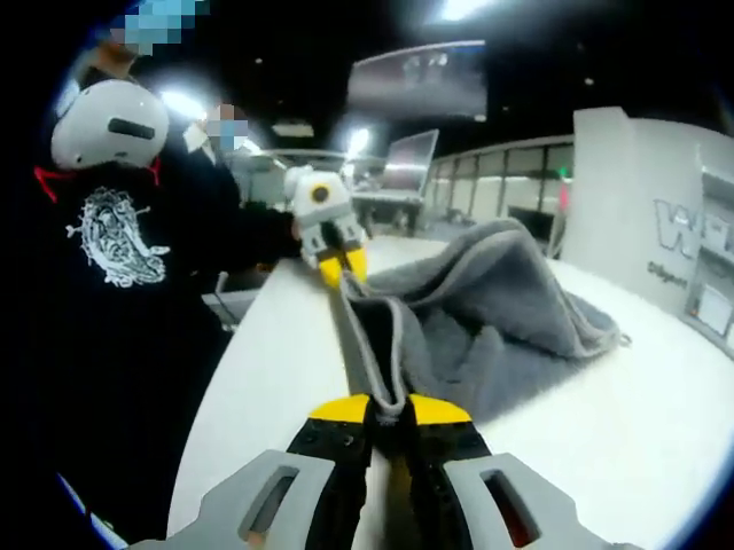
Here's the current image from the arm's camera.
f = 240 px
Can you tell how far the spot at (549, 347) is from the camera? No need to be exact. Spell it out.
seventeen centimetres
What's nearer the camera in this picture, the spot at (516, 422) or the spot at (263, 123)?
the spot at (516, 422)
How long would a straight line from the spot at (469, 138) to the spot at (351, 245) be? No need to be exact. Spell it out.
five hundred thirty-three centimetres
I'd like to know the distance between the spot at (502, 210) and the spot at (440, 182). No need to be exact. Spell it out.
two hundred thirty-five centimetres
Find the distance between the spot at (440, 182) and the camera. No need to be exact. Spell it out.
five hundred seventy-eight centimetres
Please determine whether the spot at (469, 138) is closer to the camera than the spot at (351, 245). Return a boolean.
false
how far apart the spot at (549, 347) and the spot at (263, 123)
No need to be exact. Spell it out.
four hundred seventy-four centimetres
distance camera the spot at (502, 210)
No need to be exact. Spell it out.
three hundred ninety-five centimetres
